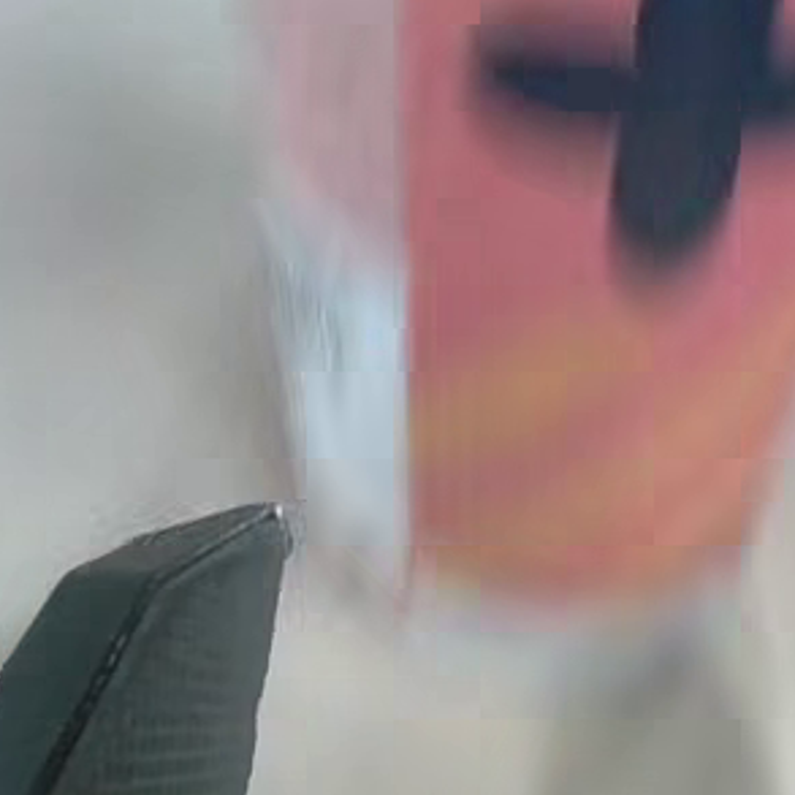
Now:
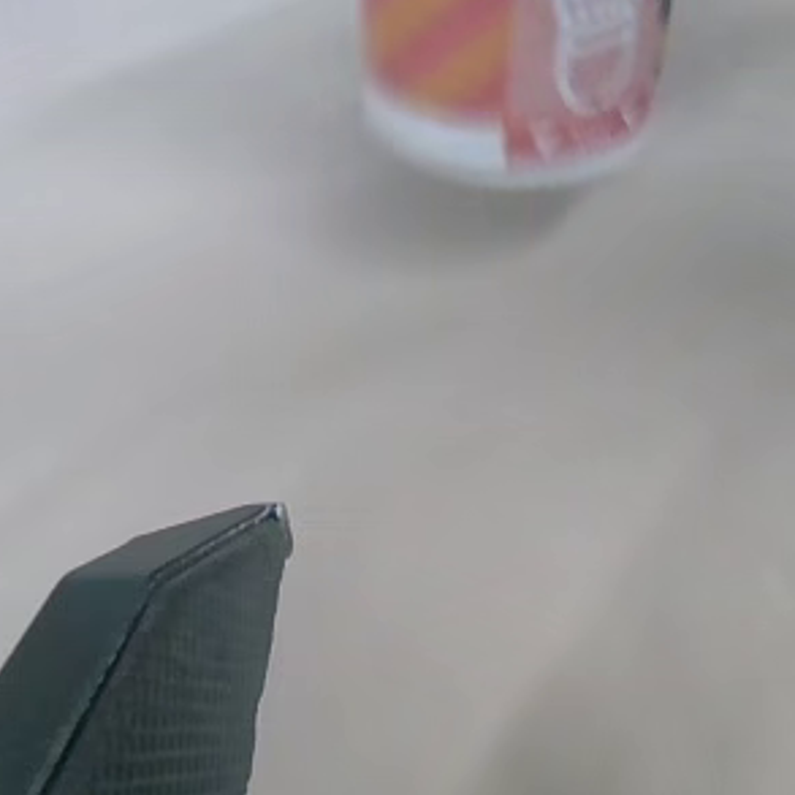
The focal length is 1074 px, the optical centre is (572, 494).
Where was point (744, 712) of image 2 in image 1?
[690, 666]
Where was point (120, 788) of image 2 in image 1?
on the gripper
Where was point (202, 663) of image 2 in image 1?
on the gripper
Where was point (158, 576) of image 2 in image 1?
on the gripper
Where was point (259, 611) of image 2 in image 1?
on the gripper
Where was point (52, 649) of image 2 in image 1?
on the gripper
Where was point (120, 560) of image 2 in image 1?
on the gripper
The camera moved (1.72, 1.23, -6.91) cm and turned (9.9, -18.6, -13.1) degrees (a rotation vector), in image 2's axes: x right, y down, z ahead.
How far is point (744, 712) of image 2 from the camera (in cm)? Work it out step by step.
Match in image 1: (690, 666)
Lens distortion: small
With the camera's turn undone = (690, 666) rotated by (-9.9, 18.6, 13.1) degrees = (1009, 959)
Disparity in x = 1009 - 744 = 265 px
Pixels from centre = 1009 - 572 = 437 px
Depth = (focal length · move right - pixels from centre · move ahead) / disparity = (1074 · 1.72 - 437 · (-6.91)) / 265 = (1847.28 - (-3019.67)) / 265 = 4866.95 / 265 = 18.4 cm
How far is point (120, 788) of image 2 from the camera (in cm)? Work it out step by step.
Match in image 1: it moves with the camera, so can't triangulate
Estimated depth ≈ 6.5 cm
